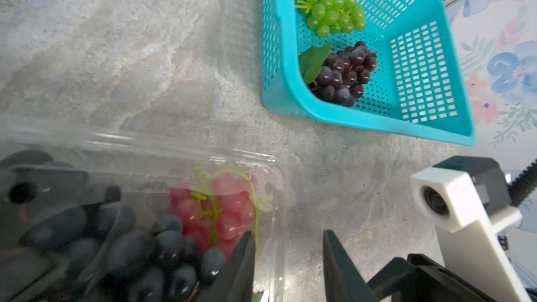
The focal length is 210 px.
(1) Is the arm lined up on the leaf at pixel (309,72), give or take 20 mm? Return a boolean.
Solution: false
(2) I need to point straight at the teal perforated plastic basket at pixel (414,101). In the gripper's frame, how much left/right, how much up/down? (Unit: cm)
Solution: To line the gripper up with the teal perforated plastic basket at pixel (414,101) in its own frame, it should move 22 cm right and 5 cm down.
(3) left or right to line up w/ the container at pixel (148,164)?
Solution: Left, judging by the image.
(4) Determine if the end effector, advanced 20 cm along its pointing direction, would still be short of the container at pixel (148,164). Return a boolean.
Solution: false
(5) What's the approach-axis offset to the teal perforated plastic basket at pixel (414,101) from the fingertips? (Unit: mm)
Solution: Roughly 284 mm ahead of the tips.
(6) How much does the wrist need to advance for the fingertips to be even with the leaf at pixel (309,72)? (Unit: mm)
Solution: I'd say 147 mm.
